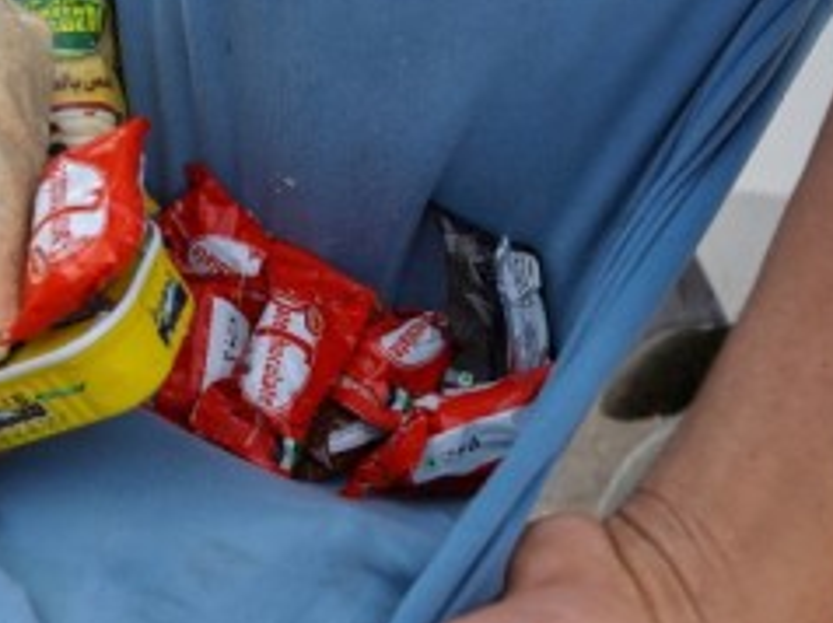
**Work out how far the red candy wrapper at (82, 229) is from the camera's viewpoint. Give it in inches.**
32.1

**Looking at the picture, what's the actual width of the red candy wrapper at (82, 229) (inches)?**
2.0

